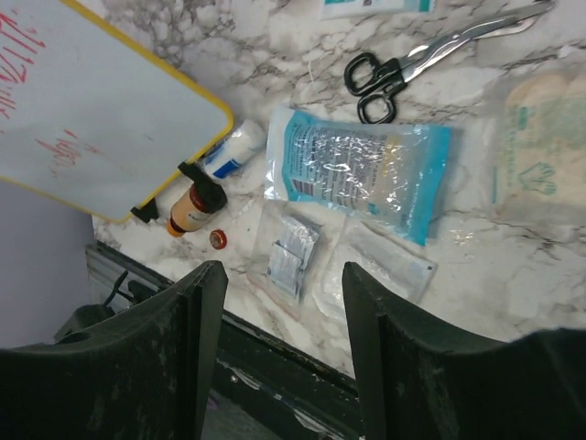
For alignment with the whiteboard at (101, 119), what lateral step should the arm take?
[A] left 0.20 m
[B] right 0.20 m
[A]
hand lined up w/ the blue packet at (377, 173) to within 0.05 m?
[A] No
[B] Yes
[A]
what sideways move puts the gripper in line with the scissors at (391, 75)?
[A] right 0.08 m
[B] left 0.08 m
[A]
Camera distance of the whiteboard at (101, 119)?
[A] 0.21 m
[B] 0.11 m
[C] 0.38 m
[C]
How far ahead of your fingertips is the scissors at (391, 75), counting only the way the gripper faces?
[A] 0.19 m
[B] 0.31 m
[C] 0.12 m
[A]
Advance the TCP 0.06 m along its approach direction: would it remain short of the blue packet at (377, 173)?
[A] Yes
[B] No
[A]
